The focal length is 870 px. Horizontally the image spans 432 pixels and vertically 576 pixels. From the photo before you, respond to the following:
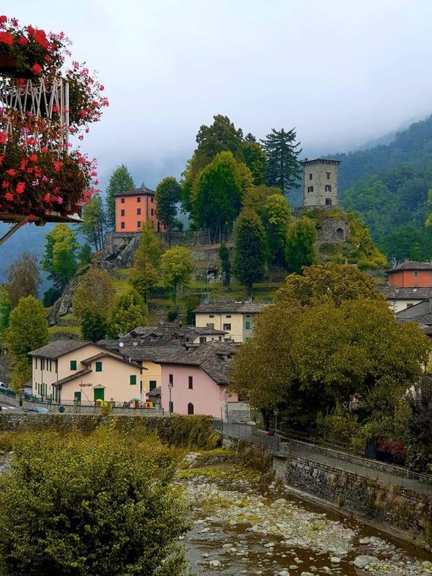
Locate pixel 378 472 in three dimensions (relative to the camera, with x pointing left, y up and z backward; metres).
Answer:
(-6.84, -7.75, -36.72)

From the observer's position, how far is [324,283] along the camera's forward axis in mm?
61188

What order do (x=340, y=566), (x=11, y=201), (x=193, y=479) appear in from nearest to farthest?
(x=11, y=201)
(x=340, y=566)
(x=193, y=479)

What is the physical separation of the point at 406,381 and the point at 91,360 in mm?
32706

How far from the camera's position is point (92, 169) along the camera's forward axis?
12.2m

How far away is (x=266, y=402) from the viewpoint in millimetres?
46656

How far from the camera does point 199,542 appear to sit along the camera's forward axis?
33.9 metres

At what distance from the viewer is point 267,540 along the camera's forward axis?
111 feet

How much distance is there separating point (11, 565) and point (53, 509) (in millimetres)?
1585

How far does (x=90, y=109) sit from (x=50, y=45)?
1.22 m

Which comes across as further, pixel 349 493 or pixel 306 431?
pixel 306 431

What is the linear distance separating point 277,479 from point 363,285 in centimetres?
2073

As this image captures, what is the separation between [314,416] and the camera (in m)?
47.3

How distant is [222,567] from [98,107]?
851 inches

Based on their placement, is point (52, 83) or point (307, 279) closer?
point (52, 83)

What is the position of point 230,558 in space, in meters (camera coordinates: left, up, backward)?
(-0.53, -9.75, -31.44)

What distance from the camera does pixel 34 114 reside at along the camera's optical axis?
1135cm

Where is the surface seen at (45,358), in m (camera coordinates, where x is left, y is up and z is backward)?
(14.66, -6.01, -74.81)

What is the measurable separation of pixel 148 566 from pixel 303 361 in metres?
25.6

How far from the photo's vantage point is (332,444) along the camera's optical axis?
43125mm

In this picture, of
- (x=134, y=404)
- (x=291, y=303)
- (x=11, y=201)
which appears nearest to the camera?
(x=11, y=201)

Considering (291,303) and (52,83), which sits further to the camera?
(291,303)

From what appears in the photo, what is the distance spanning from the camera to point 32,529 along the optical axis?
18.8 m
